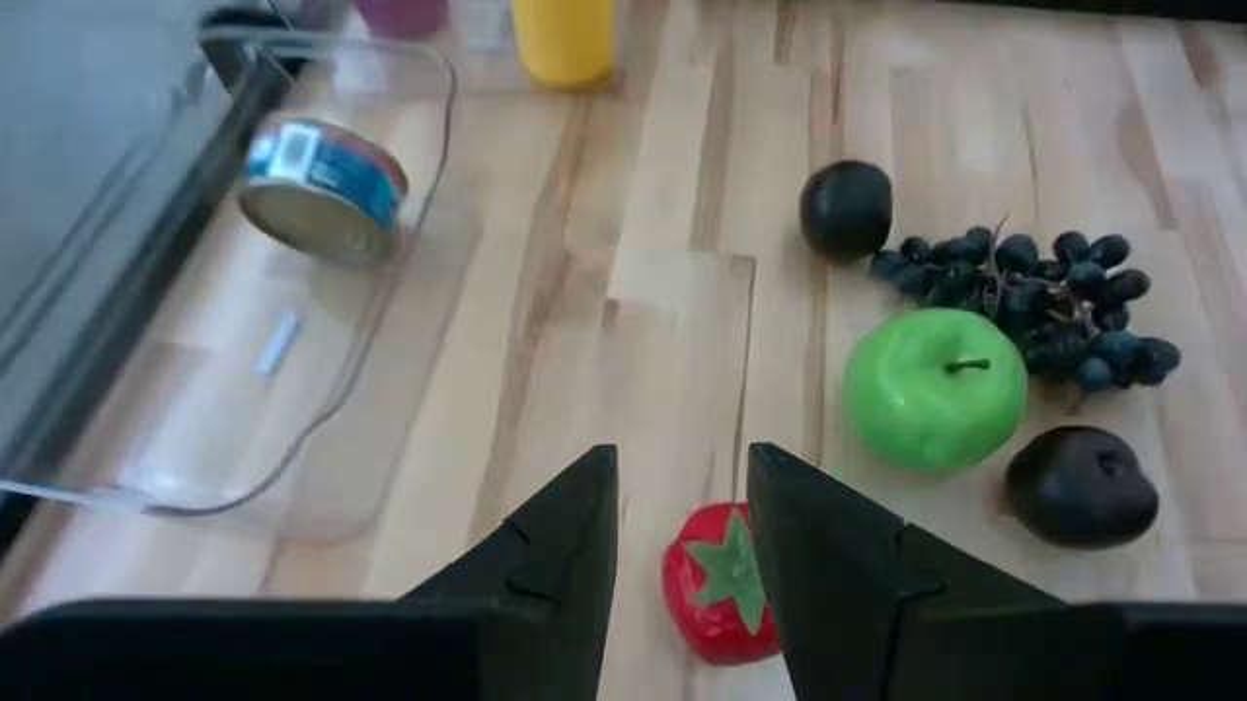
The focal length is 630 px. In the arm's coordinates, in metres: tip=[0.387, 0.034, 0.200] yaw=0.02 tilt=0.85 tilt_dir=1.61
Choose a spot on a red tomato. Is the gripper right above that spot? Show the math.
Red tomato: at (712, 583)
Where the gripper would land: (664, 601)
Gap right in the picture ≈ 0.019 m
Gap up in the picture ≈ 0.005 m
Picture right, in the arm's axes = (cos(yaw), sin(yaw)) = (cos(0.02), sin(0.02)) = (1.000, 0.020)
Picture up, in the arm's axes = (-sin(yaw), cos(yaw)) = (-0.020, 1.000)
Move = gap right × picture right + gap up × picture up = 0.019 × (1.000, 0.020) + 0.005 × (-0.020, 1.000) = (0.019, 0.005) m
New position = tip + move = (0.387, 0.034) + (0.019, 0.005) = (0.406, 0.039) m
Distance to move = √(0.019² + 0.005²) = 0.01965 m
Lined up (within 0.02 m)? 0.01965 < 0.02, so yes
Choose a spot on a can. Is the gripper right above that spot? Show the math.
Can: at (322, 193)
Where the gripper would land: (664, 601)
Gap right in the picture ≈ -0.173 m
Gap up in the picture ≈ 0.196 m
Picture right, in the arm's axes = (cos(yaw), sin(yaw)) = (cos(0.02), sin(0.02)) = (1.000, 0.020)
Picture up, in the arm's axes = (-sin(yaw), cos(yaw)) = (-0.020, 1.000)
Move = gap right × picture right + gap up × picture up = -0.173 × (1.000, 0.020) + 0.196 × (-0.020, 1.000) = (-0.177, 0.193) m
New position = tip + move = (0.387, 0.034) + (-0.177, 0.193) = (0.210, 0.227) m
Distance to move = √((-0.177)² + 0.193²) = 0.262 m
Lined up (within 0.02 m)? 0.262 ≥ 0.02, so no
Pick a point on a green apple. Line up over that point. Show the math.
Green apple: at (932, 388)
Where the gripper would land: (664, 601)
Gap right in the picture ≈ 0.121 m
Gap up in the picture ≈ 0.085 m
Picture right, in the arm's axes = (cos(yaw), sin(yaw)) = (cos(0.02), sin(0.02)) = (1.000, 0.020)
Picture up, in the arm's axes = (-sin(yaw), cos(yaw)) = (-0.020, 1.000)
Move = gap right × picture right + gap up × picture up = 0.121 × (1.000, 0.020) + 0.085 × (-0.020, 1.000) = (0.119, 0.087) m
New position = tip + move = (0.387, 0.034) + (0.119, 0.087) = (0.506, 0.121) m
Distance to move = √(0.119² + 0.087²) = 0.147 m
Lined up before the move (within 0.02 m)? 0.147 ≥ 0.02, so no
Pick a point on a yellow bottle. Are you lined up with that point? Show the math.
Yellow bottle: at (566, 32)
Where the gripper would land: (664, 601)
Gap right in the picture ≈ -0.057 m
Gap up in the picture ≈ 0.360 m
Picture right, in the arm's axes = (cos(yaw), sin(yaw)) = (cos(0.02), sin(0.02)) = (1.000, 0.020)
Picture up, in the arm's axes = (-sin(yaw), cos(yaw)) = (-0.020, 1.000)
Move = gap right × picture right + gap up × picture up = -0.057 × (1.000, 0.020) + 0.360 × (-0.020, 1.000) = (-0.064, 0.359) m
New position = tip + move = (0.387, 0.034) + (-0.064, 0.359) = (0.323, 0.393) m
Distance to move = √((-0.064)² + 0.359²) = 0.365 m
Lined up (within 0.02 m)? 0.365 ≥ 0.02, so no
